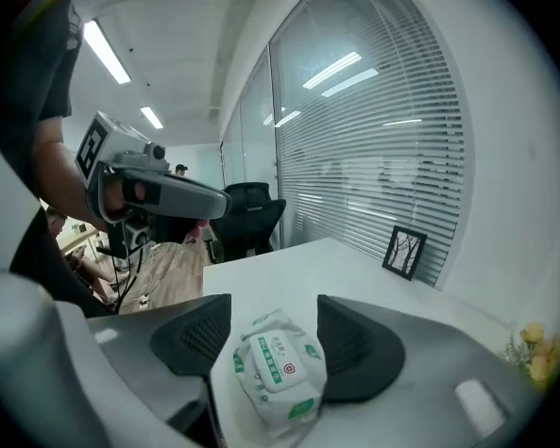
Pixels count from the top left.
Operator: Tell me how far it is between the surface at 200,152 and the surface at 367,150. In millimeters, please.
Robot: 4818 millimeters
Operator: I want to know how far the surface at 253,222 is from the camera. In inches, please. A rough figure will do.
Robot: 35 inches
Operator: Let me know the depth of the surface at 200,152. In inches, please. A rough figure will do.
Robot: 152 inches
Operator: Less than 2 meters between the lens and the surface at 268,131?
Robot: yes
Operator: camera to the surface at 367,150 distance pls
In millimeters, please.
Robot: 481 millimeters
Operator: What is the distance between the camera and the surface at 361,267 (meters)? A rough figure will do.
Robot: 0.47 meters
